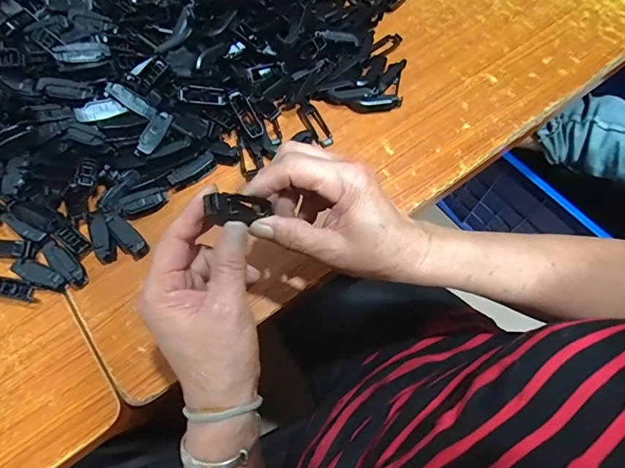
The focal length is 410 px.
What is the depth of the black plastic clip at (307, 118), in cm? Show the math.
Edges: (302, 104), (328, 146)
True span ~ 5.4 cm
Apparent span = sqrt((328 - 302)**2 + (146 - 104)**2) = 49 px
Depth = focal length * true span / apparent span = 410 * 5.4 / 49 = 45.2 cm
